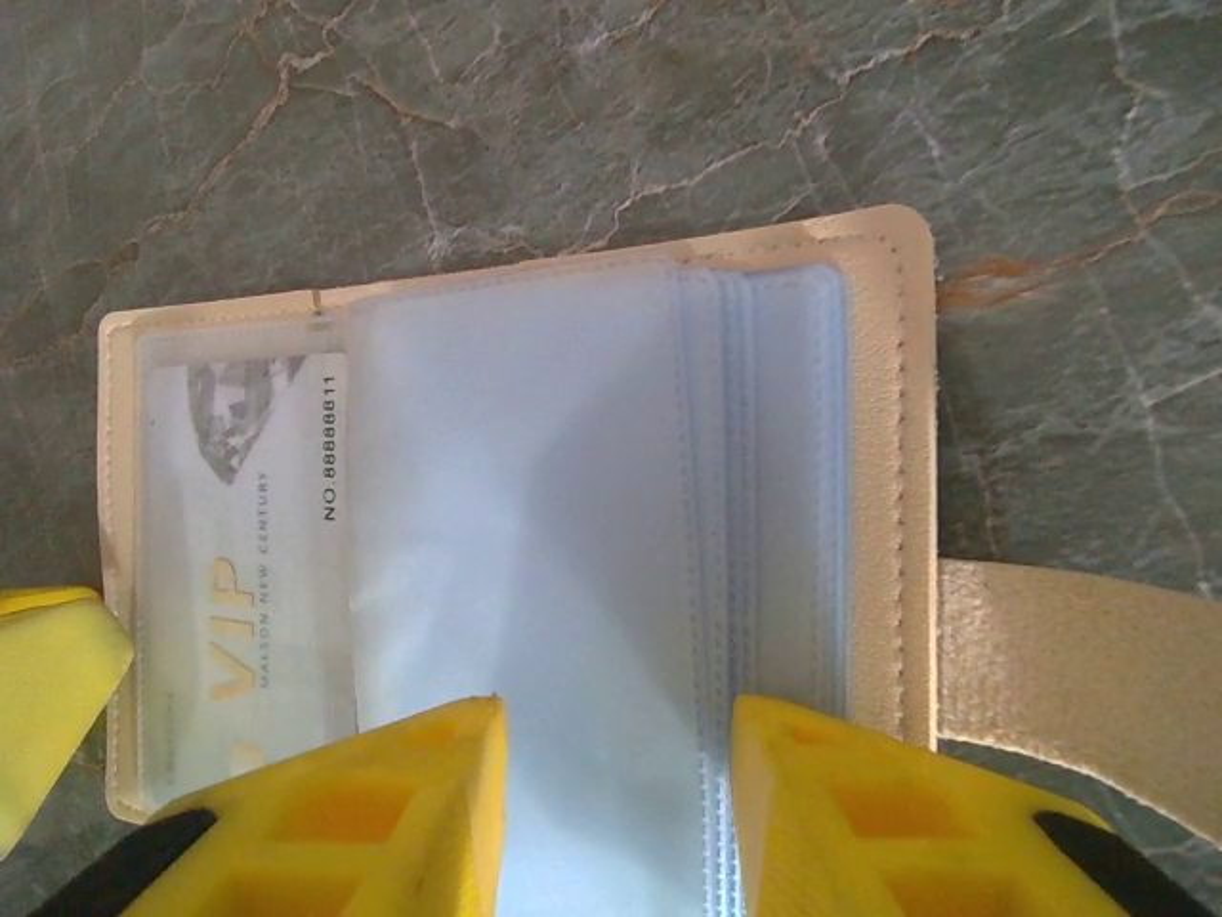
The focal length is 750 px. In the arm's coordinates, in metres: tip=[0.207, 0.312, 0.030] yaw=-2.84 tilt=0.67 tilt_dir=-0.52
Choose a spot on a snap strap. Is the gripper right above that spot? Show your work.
Snap strap: pixel (1070, 660)
Where the gripper would land: (638, 721)
Offset right in the image ≈ 0.049 m
Offset up in the image ≈ 0.011 m
Image right, in the arm's axes = (cos(yaw), sin(yaw)) = (cos(-2.84), sin(-2.84)) = (-0.955, -0.297)
Image up, in the arm's axes = (-sin(yaw), cos(yaw)) = (0.297, -0.955)
Move = offset right · image right + offset up · image up = 0.049 · (-0.955, -0.297) + 0.011 · (0.297, -0.955) = (-0.044, -0.025) m
New position = tip + move = (0.207, 0.312) + (-0.044, -0.025) = (0.163, 0.287) m
Distance to move = √((-0.044)² + (-0.025)²) = 0.051 m
Lined up (within 0.02 m)? 0.051 ≥ 0.02, so no
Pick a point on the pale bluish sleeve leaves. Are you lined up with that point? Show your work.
Pale bluish sleeve leaves: pixel (554, 535)
Where the gripper would land: (638, 721)
Offset right in the image ≈ -0.012 m
Offset up in the image ≈ 0.024 m
Image right, in the arm's axes = (cos(yaw), sin(yaw)) = (cos(-2.84), sin(-2.84)) = (-0.955, -0.297)
Image up, in the arm's axes = (-sin(yaw), cos(yaw)) = (0.297, -0.955)
Move = offset right · image right + offset up · image up = -0.012 · (-0.955, -0.297) + 0.024 · (0.297, -0.955) = (0.019, -0.019) m
New position = tip + move = (0.207, 0.312) + (0.019, -0.019) = (0.226, 0.293) m
Distance to move = √(0.019² + (-0.019)²) = 0.027 m
Lined up (within 0.02 m)? 0.027 ≥ 0.02, so no
